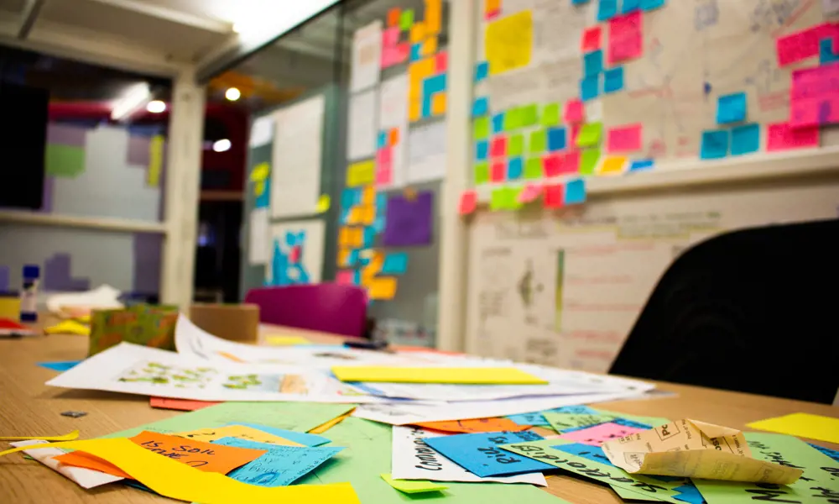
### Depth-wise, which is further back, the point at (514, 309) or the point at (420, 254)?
point at (420, 254)

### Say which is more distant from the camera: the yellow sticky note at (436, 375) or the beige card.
yellow sticky note

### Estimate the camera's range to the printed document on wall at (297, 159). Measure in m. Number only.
2.67

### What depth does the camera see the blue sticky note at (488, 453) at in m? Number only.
0.53

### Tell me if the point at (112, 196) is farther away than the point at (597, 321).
Yes

